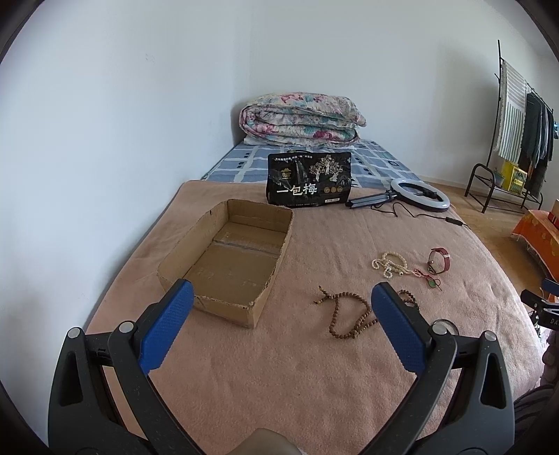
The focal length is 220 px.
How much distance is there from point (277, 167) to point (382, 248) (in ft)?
1.046

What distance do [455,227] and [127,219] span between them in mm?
912

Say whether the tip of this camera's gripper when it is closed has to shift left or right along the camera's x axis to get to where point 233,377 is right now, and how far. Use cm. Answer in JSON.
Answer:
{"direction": "left", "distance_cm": 6.1}

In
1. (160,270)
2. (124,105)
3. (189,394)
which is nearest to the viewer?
(189,394)

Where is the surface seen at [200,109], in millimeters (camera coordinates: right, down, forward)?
(-311, -434, 725)

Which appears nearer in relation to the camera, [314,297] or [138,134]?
[314,297]

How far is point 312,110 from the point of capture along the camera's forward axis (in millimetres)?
1083

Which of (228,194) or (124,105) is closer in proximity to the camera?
(124,105)

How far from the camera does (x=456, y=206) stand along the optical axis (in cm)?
134.9

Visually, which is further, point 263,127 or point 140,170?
point 263,127

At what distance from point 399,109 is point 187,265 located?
1.876 metres

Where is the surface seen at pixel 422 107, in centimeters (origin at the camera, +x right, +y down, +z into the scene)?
(123.8, -97.8, 138.2)

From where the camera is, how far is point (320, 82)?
54.68 inches

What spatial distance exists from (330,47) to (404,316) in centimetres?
180.8

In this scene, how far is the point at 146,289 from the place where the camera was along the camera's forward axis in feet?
1.073

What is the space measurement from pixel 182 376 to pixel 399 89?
2.041m

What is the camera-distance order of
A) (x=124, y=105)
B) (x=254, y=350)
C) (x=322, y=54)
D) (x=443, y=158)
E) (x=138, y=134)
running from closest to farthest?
(x=254, y=350)
(x=124, y=105)
(x=138, y=134)
(x=322, y=54)
(x=443, y=158)

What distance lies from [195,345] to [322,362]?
0.596 feet

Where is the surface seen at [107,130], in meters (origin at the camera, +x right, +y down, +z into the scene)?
(-0.346, -0.181, 0.298)

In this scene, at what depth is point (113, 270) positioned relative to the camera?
0.350m

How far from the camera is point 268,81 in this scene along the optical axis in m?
1.412

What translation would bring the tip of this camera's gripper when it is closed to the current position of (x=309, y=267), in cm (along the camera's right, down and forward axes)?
(5.5, 5.3, 27.1)

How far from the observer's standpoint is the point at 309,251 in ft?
1.445

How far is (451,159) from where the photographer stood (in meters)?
1.571

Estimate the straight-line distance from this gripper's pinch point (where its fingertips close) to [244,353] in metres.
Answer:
0.200

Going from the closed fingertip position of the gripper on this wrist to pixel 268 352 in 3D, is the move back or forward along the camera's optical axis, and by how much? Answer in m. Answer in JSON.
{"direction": "forward", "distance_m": 0.128}

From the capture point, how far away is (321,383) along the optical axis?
0.713 feet
